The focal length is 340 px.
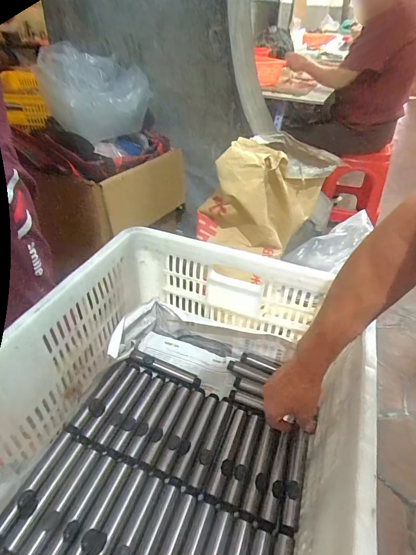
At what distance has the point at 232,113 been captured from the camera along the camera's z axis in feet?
4.13

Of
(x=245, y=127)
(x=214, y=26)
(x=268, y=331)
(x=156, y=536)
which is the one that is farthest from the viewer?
(x=245, y=127)

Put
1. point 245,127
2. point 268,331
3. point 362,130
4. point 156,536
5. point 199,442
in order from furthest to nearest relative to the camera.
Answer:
1. point 362,130
2. point 245,127
3. point 268,331
4. point 199,442
5. point 156,536

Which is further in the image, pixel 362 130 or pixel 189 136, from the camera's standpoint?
pixel 362 130

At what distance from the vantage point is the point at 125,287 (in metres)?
0.63

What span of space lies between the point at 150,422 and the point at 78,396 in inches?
4.93

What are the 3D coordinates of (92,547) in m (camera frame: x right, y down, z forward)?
(-0.144, 0.338, 0.421)

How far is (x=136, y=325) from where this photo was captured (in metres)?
0.66

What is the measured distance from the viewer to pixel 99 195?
101.4 cm

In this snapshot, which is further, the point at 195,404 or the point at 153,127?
the point at 153,127

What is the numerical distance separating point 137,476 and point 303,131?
4.698 feet

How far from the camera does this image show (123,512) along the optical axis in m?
0.46

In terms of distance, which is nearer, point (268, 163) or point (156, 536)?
point (156, 536)

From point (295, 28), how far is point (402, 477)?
2.32 metres

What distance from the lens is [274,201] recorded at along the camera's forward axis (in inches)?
44.58

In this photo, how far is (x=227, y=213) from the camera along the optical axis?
108.4 cm

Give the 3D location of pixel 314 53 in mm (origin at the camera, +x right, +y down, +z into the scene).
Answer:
(595, -1248, 1875)

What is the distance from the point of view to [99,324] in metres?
0.57

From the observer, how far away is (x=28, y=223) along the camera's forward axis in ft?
1.77

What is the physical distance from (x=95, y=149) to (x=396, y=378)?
1.24 metres

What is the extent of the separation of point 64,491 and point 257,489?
0.27m

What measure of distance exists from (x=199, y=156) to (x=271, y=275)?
928 millimetres

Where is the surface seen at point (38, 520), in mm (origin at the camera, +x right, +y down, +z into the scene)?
(-220, 316, 438)
